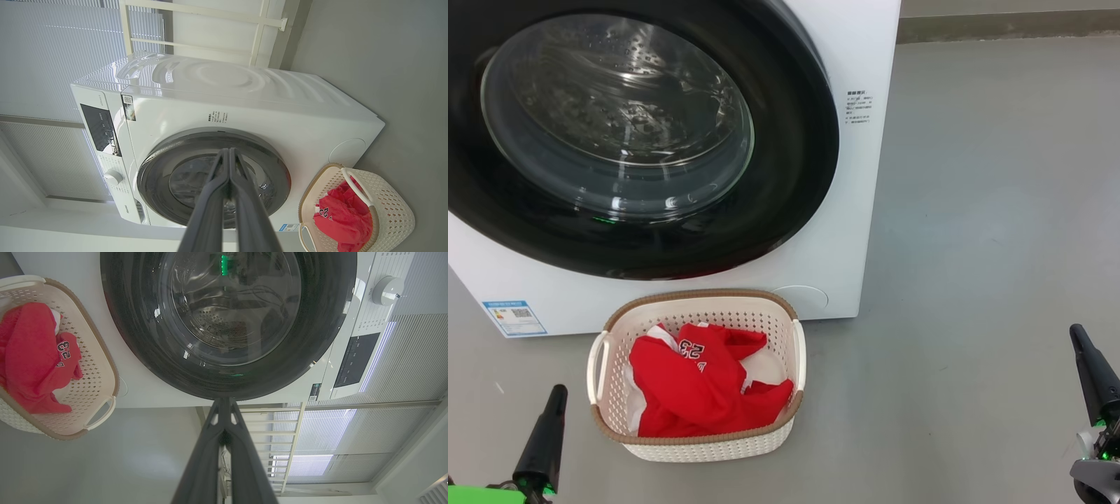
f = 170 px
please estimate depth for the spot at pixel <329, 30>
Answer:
roughly 82.4 cm
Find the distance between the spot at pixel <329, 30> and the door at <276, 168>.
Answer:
roughly 81.8 cm
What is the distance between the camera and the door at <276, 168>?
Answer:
roughly 45.4 cm
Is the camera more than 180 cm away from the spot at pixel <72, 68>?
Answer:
no
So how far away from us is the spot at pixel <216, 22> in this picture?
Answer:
roughly 107.4 cm
